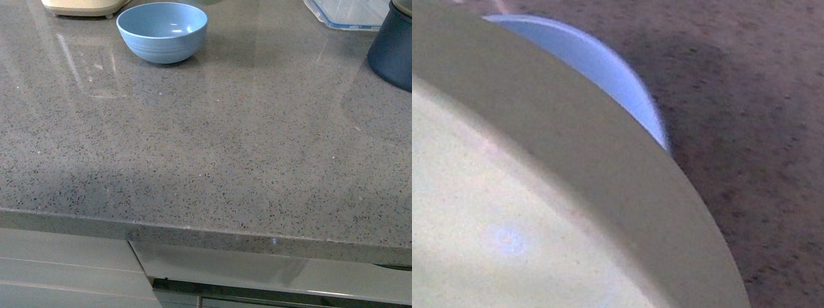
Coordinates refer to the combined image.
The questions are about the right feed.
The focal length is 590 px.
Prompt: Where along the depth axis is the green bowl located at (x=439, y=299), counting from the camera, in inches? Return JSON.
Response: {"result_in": 5.8}

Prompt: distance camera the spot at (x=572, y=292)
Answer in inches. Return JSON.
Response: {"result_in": 5.2}

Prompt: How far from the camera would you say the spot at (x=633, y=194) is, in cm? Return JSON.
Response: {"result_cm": 7.1}

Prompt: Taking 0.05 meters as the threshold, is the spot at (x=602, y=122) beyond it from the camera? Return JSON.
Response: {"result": true}

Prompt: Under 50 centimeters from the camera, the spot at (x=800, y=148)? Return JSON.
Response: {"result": true}

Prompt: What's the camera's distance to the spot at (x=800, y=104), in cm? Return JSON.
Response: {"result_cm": 25.9}

